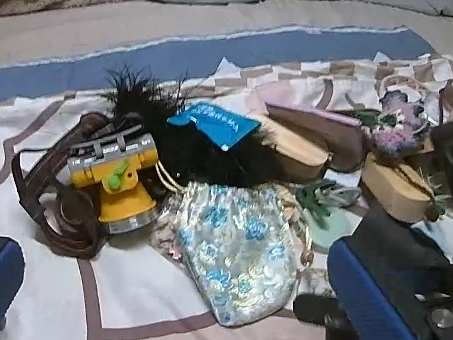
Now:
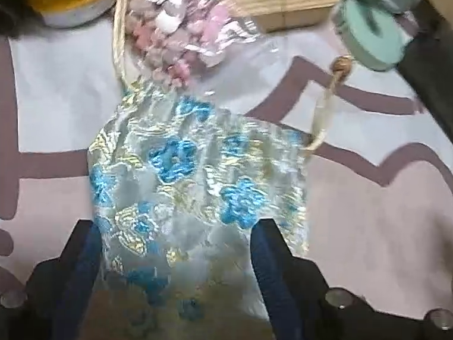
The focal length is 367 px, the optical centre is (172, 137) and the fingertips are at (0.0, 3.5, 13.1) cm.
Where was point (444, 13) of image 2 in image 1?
[376, 194]
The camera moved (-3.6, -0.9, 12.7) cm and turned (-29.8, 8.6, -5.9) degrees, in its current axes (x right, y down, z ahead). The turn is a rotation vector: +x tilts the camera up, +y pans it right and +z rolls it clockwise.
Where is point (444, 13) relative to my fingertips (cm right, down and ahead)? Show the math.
Match in image 1: (376, 194)
Lens distortion: too large to triangulate
Depth by eye: about 17.7 cm
Right of the camera: about 17.5 cm
Down from the camera: about -8.0 cm
From the fingertips = (right, down, depth) - fingertips = (17.5, -8.0, 17.7) - (0.0, 3.5, 13.1) = (17.5, -11.5, 4.6) cm
Between the fingers? no
